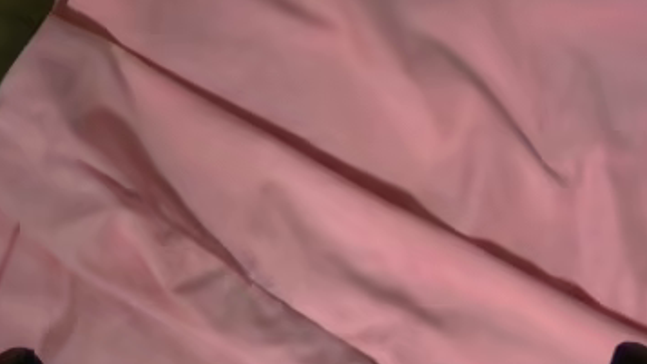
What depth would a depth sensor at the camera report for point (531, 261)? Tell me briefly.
Roughly 286 mm.
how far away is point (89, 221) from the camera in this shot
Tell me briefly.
211 mm from the camera.
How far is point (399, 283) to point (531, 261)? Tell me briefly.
approx 69 mm
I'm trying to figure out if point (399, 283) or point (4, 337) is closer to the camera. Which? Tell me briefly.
It looks like point (4, 337) is nearer.
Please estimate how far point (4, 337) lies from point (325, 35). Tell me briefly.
Somewhere around 172 mm.
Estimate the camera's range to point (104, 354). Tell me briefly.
Around 237 mm.
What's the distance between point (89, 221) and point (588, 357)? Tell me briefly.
roughly 250 mm
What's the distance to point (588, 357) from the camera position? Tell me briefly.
I'd say 304 mm.
